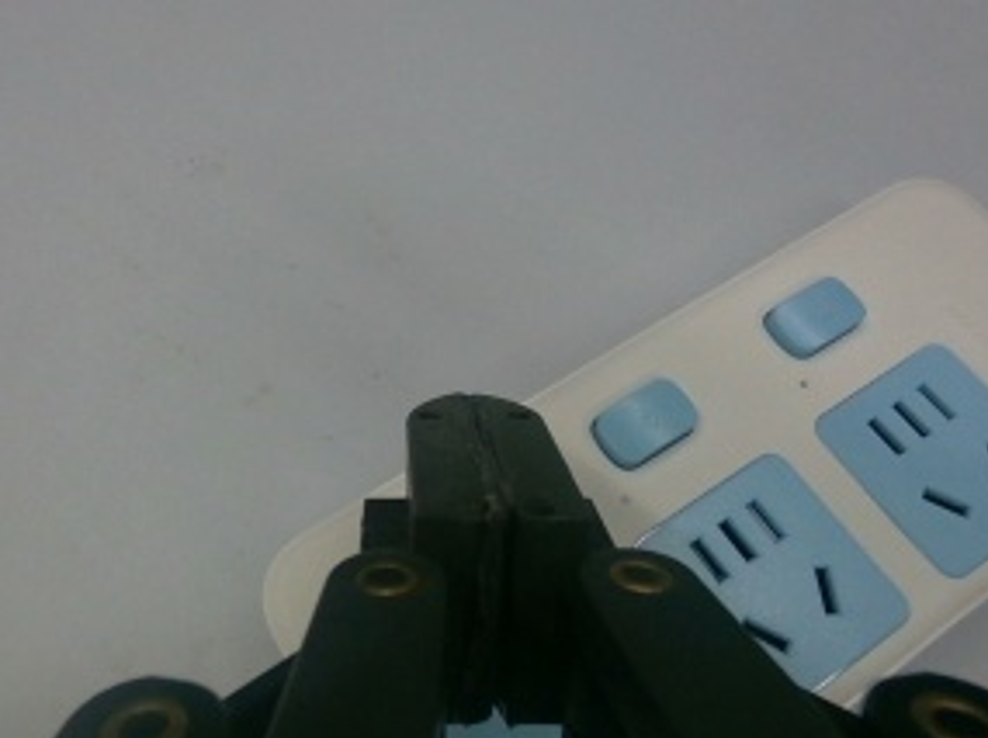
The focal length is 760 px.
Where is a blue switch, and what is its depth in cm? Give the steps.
Pixel: (812, 320)
Edges: (799, 292), (830, 342)
Size in pixels = √((830 - 799)² + (342 - 292)²) = 59 px
True size ≈ 1.1 cm
Depth = focal length · true size / size in pixels = 760 · 1.1 / 59 = 14.2 cm
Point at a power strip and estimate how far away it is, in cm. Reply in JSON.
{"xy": [847, 438], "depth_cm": 13.4}
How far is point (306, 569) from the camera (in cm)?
12.5
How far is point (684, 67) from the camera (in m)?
0.212
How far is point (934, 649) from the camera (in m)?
0.148
